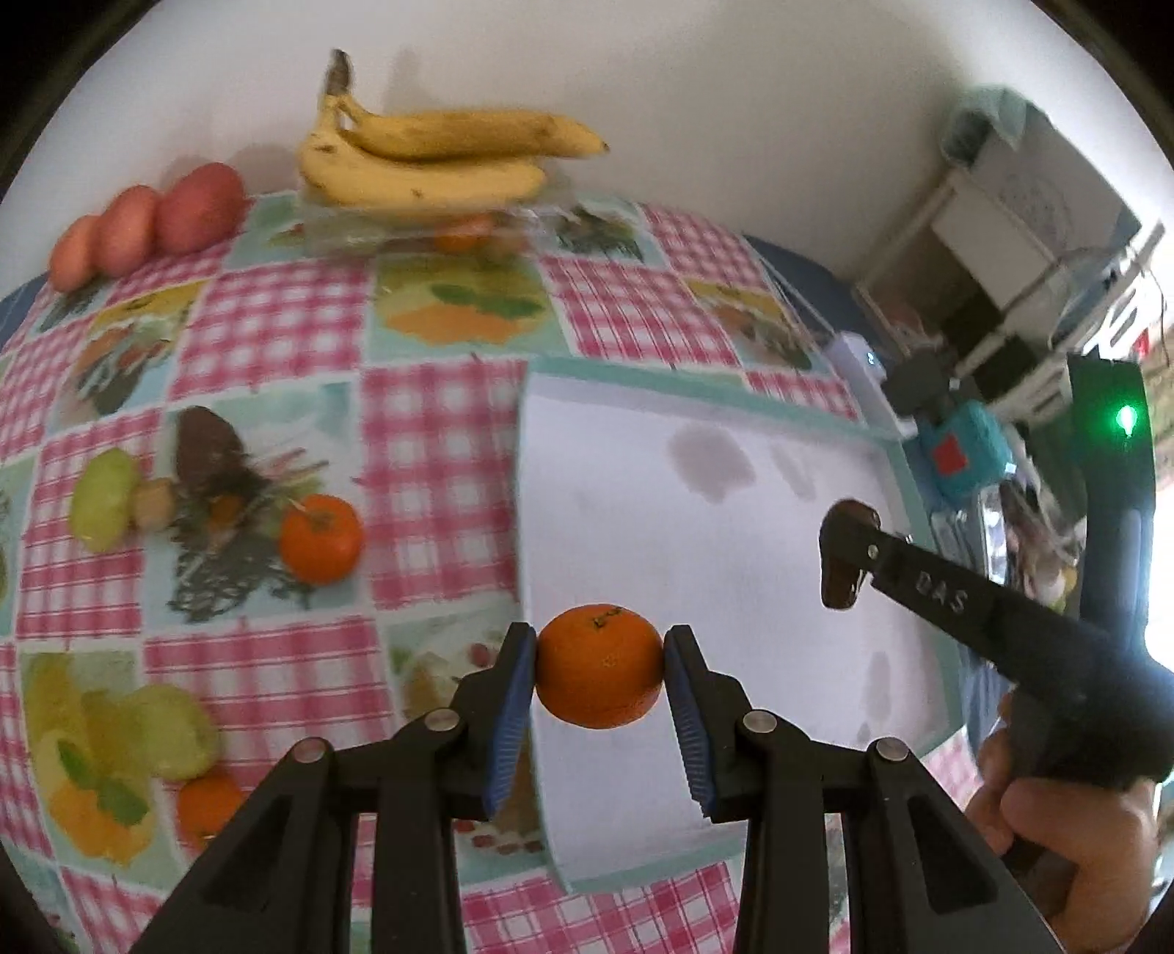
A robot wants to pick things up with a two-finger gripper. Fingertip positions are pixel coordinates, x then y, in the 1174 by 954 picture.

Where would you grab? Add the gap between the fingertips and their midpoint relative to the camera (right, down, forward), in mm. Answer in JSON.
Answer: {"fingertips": [[274, 590], [379, 509]], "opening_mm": 59, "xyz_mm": [-113, 13, 165]}

